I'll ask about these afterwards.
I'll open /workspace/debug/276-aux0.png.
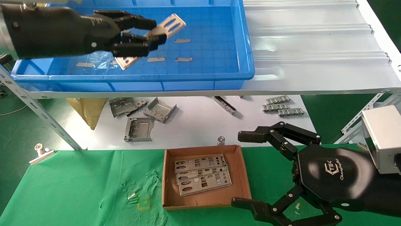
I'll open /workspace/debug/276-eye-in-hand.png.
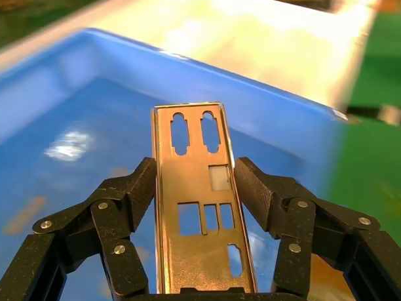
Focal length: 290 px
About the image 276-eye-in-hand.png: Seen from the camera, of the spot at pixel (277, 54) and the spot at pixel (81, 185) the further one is the spot at pixel (277, 54).
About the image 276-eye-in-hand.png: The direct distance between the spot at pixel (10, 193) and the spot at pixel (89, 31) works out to 24.0 centimeters.
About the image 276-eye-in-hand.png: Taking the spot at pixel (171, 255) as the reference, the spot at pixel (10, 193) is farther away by 13.6 centimeters.
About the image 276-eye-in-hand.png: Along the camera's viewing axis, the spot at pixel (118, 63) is 40.0 centimeters out.
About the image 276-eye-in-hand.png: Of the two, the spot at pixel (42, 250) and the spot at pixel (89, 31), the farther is the spot at pixel (89, 31).
